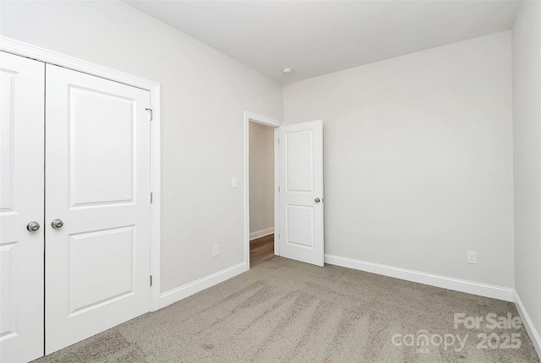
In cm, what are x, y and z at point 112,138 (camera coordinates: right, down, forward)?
(-131, -35, 213)

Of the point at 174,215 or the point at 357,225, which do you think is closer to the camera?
the point at 174,215

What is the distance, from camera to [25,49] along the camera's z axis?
1.69 m

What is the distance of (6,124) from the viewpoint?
1.63m

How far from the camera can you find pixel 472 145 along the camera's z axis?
9.05 ft

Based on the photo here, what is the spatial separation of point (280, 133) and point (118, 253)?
8.85 feet

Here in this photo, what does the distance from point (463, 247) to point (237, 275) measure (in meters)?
2.60

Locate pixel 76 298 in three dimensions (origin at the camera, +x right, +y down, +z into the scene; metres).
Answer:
(-1.46, 0.88, 1.94)

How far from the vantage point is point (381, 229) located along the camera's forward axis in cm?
332

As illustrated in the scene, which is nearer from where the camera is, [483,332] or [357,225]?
[483,332]

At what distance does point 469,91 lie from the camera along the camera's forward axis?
9.10 ft

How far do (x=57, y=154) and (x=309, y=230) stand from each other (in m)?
2.95

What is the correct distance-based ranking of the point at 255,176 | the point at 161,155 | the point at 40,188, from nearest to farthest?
the point at 40,188, the point at 161,155, the point at 255,176

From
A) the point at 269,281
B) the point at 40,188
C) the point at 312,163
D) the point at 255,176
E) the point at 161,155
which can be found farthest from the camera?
the point at 255,176

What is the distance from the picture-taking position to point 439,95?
2932mm

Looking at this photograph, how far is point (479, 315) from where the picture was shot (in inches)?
90.9

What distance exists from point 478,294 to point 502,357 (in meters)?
1.13

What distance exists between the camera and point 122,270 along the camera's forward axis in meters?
2.21

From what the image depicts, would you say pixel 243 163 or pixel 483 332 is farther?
pixel 243 163

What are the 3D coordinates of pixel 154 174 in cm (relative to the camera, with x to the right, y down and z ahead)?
(-108, -7, 241)

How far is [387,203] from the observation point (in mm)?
3275

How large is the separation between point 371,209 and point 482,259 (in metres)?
1.21

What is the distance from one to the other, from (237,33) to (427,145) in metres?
2.46
